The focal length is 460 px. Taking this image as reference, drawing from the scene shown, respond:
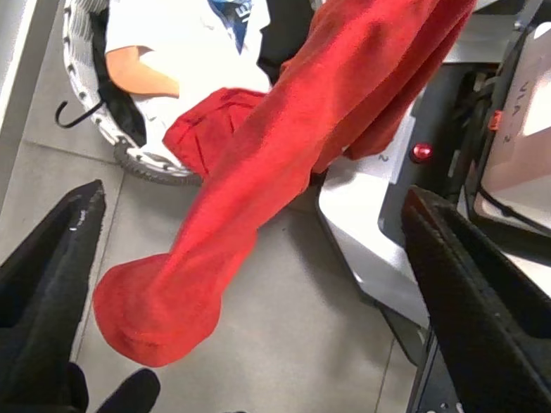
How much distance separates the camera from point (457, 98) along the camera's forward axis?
0.701m

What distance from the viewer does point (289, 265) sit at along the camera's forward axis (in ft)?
2.948

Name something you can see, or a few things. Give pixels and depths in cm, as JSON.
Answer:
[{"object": "laundry basket", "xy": [76, 49], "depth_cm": 61.9}, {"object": "blue graphic", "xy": [234, 1], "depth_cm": 60.5}]

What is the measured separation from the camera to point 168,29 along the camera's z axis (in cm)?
61.3

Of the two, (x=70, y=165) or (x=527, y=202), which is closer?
(x=527, y=202)

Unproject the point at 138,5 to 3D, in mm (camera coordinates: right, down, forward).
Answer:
(-187, -273, 604)

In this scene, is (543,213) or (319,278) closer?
(543,213)

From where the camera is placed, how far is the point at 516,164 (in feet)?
1.413

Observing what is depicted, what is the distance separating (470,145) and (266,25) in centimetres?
30.9

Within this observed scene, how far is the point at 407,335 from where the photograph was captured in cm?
69.7

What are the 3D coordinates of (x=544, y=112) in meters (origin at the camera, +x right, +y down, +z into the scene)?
(0.245, -0.087, 0.459)

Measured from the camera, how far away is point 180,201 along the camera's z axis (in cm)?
93.9

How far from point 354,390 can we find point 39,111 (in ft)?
2.809

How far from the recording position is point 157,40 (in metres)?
0.612

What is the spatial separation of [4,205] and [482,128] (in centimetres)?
89.9

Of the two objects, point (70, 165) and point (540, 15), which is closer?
point (540, 15)

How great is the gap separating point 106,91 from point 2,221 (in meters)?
0.479

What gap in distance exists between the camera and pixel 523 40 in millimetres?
505
